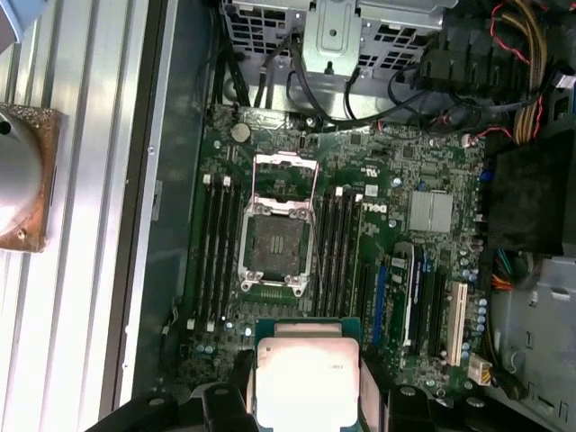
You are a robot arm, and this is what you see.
is the spot at x=308, y=88 nearer to camera compared to the open socket at x=274, y=244
Return a boolean.

True

is the spot at x=431, y=40 nearer to camera compared to the spot at x=85, y=139
Return a boolean.

True

is the spot at x=222, y=65 nearer to camera compared to the spot at x=417, y=409
Return a boolean.

False

is the spot at x=342, y=326 nearer to camera compared to the spot at x=433, y=329
Return a boolean.

True

